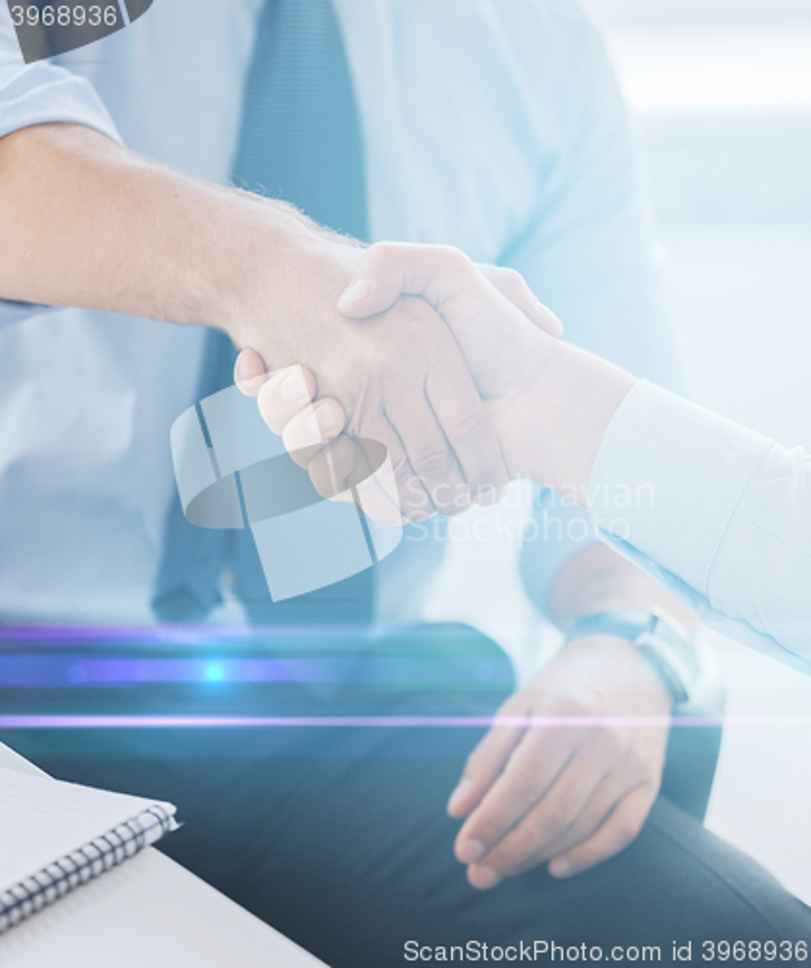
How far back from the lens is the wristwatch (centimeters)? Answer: approximately 47.2 cm
